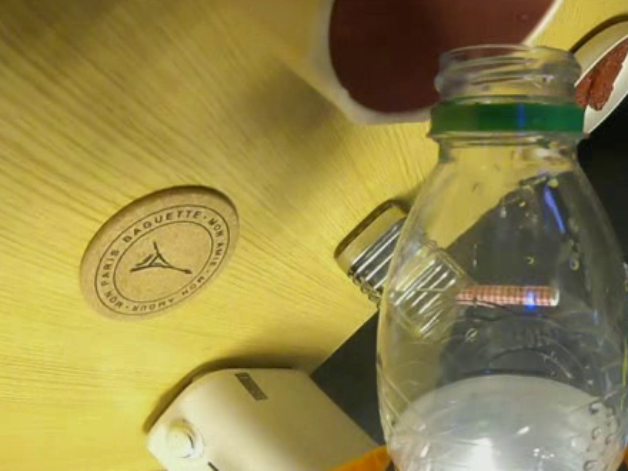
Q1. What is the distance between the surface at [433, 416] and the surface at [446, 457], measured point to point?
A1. 1.2 centimetres

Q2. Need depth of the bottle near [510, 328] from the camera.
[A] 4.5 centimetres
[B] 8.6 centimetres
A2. B

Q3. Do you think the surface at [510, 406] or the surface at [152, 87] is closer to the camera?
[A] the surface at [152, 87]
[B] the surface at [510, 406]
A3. B

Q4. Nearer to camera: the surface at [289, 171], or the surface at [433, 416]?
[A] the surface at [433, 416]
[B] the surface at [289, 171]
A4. A

